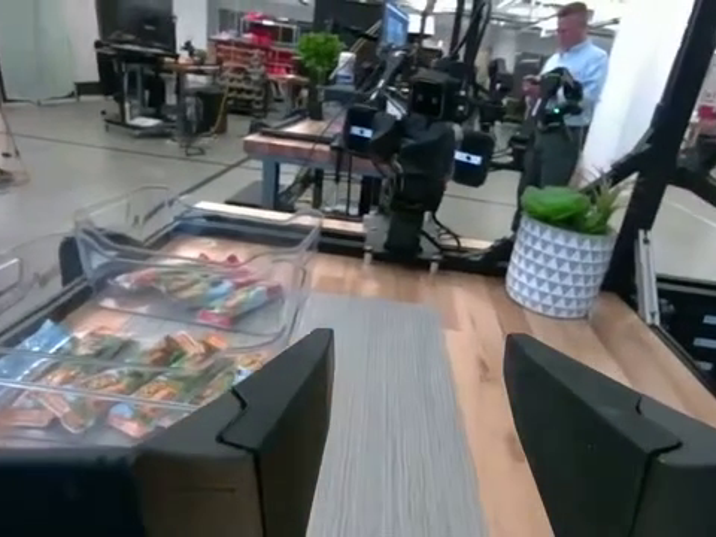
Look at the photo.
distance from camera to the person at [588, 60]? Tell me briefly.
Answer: It's roughly 232.7 cm from the lens.
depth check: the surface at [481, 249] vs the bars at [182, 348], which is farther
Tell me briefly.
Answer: The surface at [481, 249] is the more distant one.
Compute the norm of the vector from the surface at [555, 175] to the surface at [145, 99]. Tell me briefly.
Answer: They're about 501.5 cm apart.
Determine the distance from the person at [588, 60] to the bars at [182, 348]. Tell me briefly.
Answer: approx 252.8 cm
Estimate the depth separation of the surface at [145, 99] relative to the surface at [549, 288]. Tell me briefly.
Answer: 492.6 cm.
